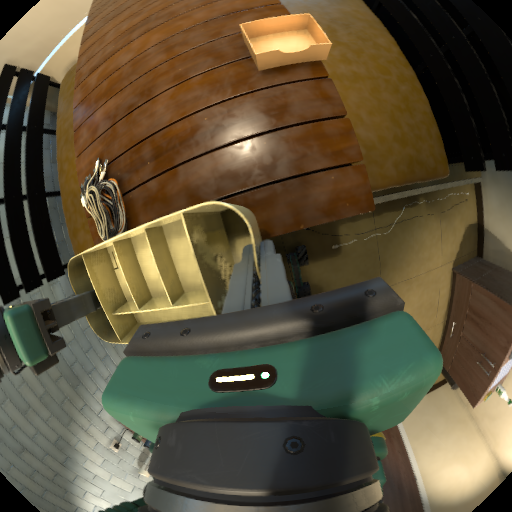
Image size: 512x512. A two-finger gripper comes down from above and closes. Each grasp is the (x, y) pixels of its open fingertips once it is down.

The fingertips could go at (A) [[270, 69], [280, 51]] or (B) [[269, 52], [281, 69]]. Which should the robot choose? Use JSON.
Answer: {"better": "A", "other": "off_balance"}

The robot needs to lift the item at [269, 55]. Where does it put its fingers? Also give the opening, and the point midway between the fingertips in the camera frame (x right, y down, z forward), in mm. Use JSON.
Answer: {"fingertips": [[306, 41], [326, 32]], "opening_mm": 57, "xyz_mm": [112, -402, 198]}

